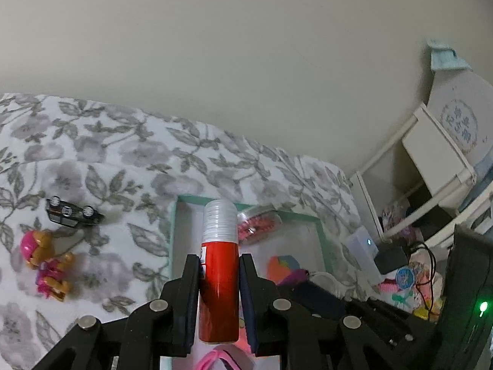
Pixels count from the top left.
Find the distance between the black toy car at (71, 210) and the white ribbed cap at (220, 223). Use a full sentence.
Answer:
The direct distance between the black toy car and the white ribbed cap works out to 18.8 centimetres.
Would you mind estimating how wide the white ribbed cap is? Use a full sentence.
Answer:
Width-wise, the white ribbed cap comes in at 1.8 centimetres.
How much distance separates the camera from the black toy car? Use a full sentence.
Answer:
The camera sees the black toy car at a depth of 22.0 centimetres.
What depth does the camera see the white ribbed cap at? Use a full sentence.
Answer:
The depth of the white ribbed cap is 12.1 centimetres.
